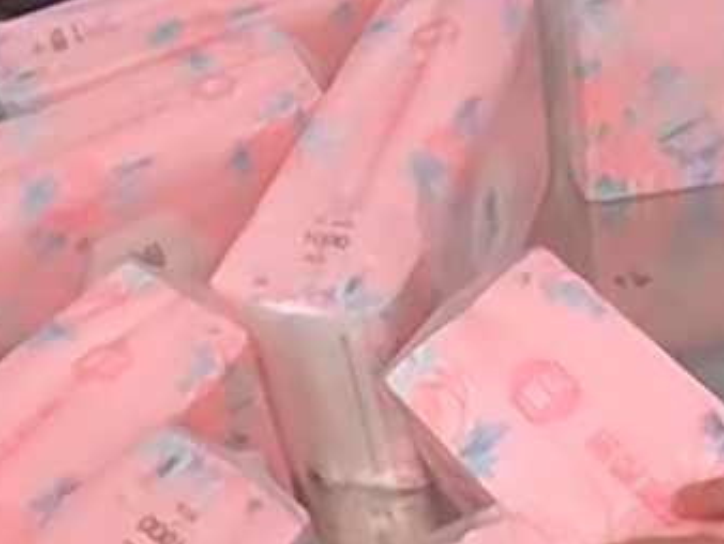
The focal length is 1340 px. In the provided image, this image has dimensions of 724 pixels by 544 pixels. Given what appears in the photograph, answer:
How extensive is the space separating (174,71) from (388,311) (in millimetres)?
221

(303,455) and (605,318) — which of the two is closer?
(605,318)

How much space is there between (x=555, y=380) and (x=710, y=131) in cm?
29.9

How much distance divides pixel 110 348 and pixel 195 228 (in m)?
0.131

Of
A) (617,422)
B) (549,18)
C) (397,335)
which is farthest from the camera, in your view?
(549,18)

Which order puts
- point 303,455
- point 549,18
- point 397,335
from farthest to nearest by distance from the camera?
point 549,18 → point 303,455 → point 397,335

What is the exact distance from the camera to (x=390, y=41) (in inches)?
28.05

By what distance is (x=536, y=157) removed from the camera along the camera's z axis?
763 millimetres

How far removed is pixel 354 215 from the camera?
61.9cm

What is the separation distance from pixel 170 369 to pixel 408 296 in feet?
0.348

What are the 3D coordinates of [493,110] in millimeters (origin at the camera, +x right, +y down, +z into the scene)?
(66, -81, 670)

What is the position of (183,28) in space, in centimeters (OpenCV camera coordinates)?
(-10.2, -13.8, 76.1)

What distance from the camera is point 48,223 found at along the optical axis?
2.181 ft

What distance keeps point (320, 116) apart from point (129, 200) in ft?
0.340

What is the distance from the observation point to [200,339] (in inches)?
22.92

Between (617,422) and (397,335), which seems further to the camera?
(397,335)

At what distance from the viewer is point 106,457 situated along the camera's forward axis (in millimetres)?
542

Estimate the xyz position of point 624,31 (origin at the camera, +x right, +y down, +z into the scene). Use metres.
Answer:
(0.139, -0.127, 0.701)

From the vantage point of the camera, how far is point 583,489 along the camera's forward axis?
49.1 centimetres

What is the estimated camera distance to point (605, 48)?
71.3 centimetres

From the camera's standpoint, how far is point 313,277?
599mm

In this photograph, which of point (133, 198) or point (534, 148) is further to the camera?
point (534, 148)

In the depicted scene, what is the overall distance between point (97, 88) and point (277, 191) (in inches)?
5.64
